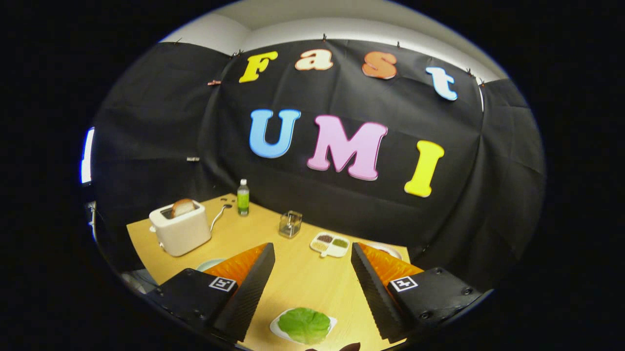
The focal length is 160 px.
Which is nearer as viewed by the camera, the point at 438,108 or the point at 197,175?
the point at 438,108

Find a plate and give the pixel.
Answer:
[390,250]

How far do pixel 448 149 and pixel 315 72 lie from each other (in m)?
0.861

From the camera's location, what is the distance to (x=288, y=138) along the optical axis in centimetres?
81.2

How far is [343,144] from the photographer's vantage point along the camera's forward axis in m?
0.739

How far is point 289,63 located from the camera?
2.381 ft

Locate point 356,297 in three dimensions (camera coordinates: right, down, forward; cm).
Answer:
(11.7, 39.7, 34.4)

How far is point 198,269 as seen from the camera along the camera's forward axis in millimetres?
299

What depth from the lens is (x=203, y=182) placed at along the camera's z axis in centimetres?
100.3

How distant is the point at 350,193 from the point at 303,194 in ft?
0.805

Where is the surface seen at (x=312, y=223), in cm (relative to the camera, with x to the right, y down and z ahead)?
(-2.7, 26.4, 86.8)

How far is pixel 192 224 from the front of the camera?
39.9cm

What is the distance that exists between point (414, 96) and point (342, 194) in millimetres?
703

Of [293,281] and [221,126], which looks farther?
[221,126]

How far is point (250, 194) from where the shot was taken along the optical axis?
96.0 cm

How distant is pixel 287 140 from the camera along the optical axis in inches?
32.14

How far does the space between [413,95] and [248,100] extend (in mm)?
980

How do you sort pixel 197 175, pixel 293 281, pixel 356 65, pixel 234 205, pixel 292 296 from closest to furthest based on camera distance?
1. pixel 292 296
2. pixel 293 281
3. pixel 356 65
4. pixel 234 205
5. pixel 197 175

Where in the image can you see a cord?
(218, 216)
